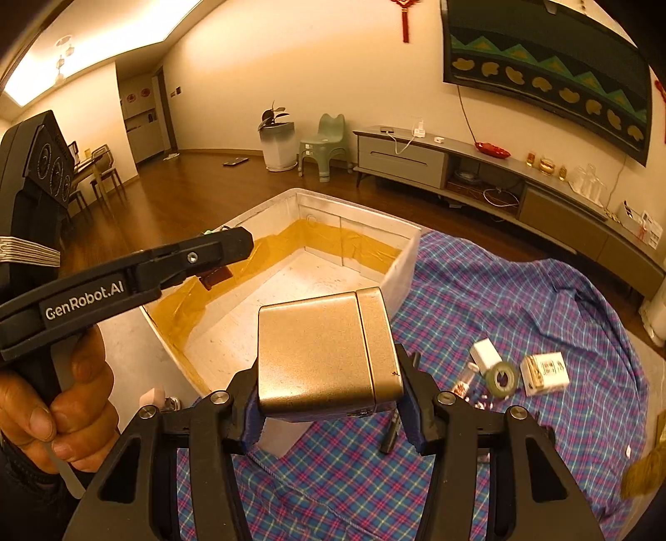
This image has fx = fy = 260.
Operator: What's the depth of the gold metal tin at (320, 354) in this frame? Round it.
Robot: 9 centimetres
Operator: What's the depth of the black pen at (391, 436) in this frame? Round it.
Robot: 23 centimetres
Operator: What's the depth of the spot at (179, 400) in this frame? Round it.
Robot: 27 centimetres
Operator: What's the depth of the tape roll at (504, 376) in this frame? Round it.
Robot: 25 centimetres
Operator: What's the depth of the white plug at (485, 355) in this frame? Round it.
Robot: 28 centimetres
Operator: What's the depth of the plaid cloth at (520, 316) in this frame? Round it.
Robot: 32 centimetres
